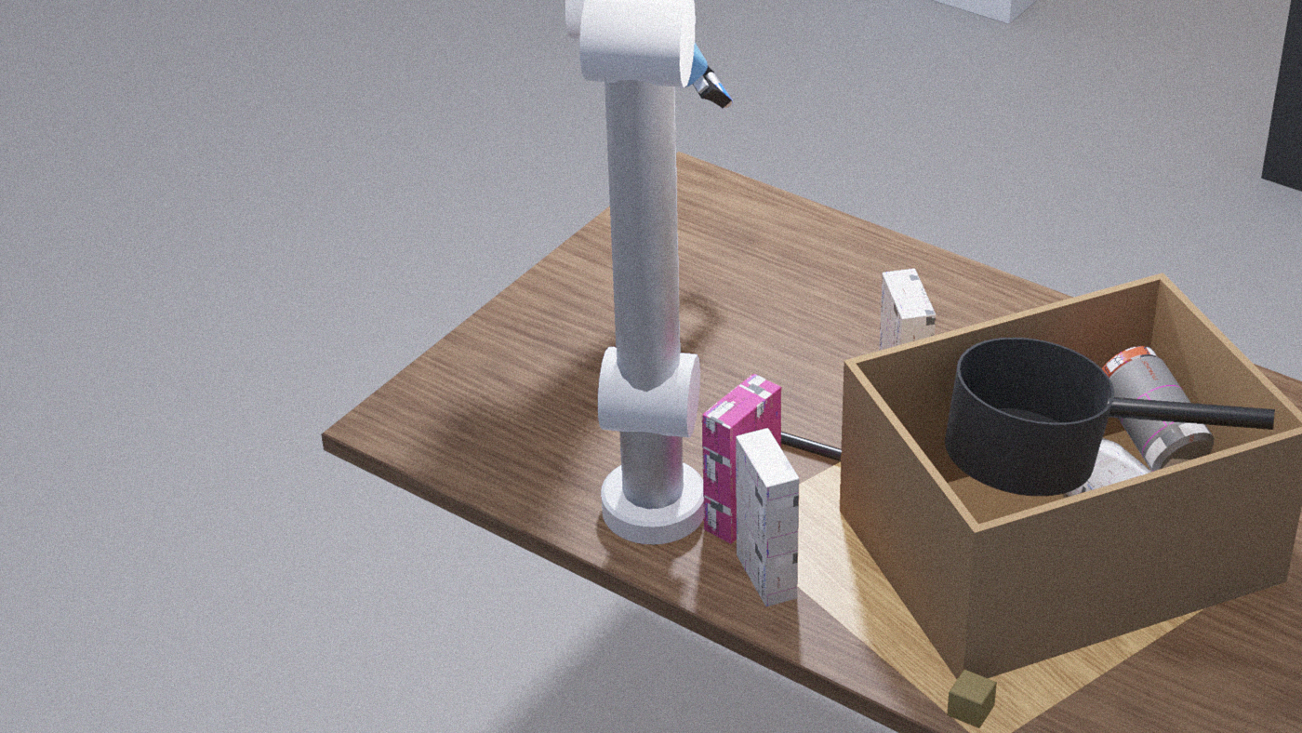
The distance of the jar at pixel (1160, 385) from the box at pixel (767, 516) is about forty-five centimetres.
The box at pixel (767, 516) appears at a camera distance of two hundred thirty-eight centimetres.
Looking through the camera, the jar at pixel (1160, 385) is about two hundred forty-three centimetres away.
